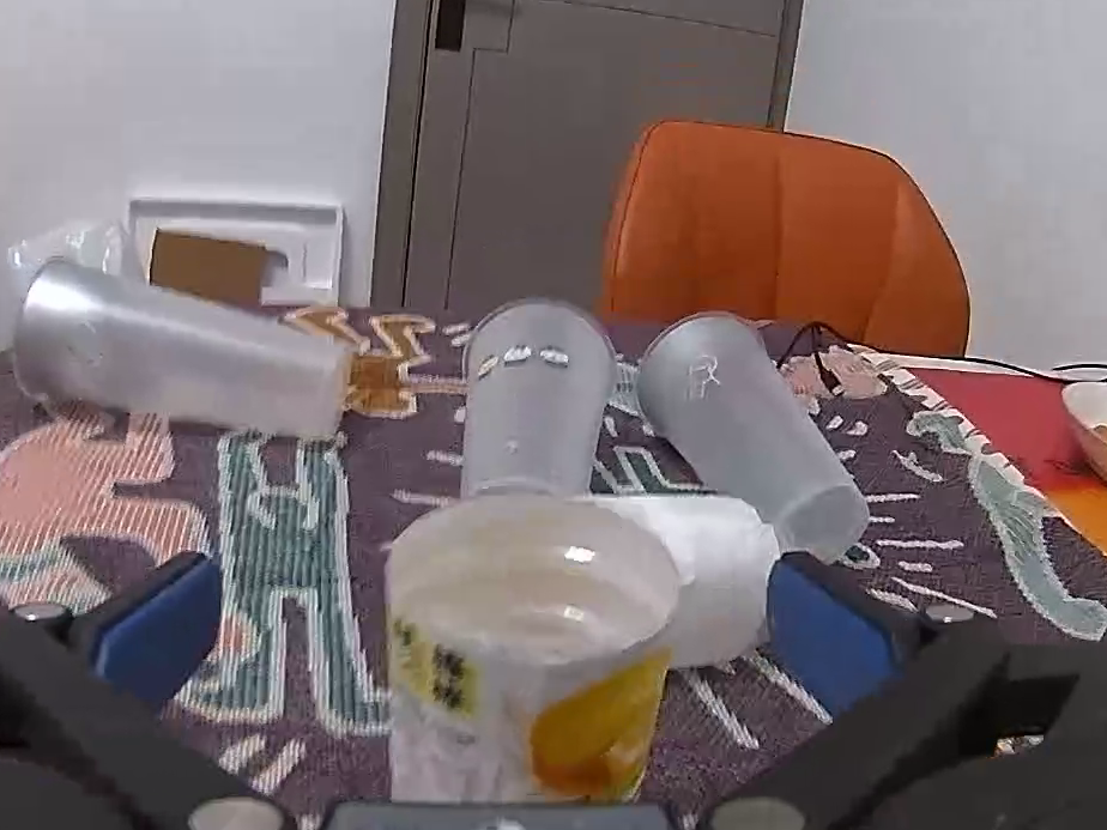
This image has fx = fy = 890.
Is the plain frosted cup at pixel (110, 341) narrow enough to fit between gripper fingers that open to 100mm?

Yes

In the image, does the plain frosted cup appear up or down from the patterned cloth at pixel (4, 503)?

Up

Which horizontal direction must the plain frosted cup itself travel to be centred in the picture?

Right

